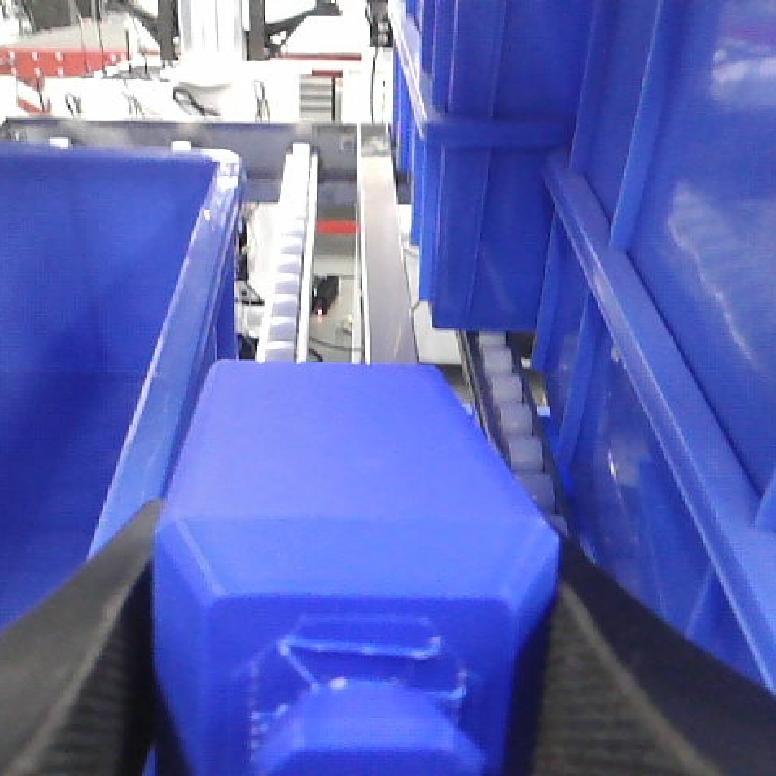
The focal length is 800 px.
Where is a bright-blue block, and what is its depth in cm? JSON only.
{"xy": [356, 561], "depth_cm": 8.2}
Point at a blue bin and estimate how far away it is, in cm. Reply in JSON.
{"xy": [29, 299], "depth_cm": 55.4}
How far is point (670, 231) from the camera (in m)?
0.362
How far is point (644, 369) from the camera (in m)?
0.341
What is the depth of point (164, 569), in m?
0.084
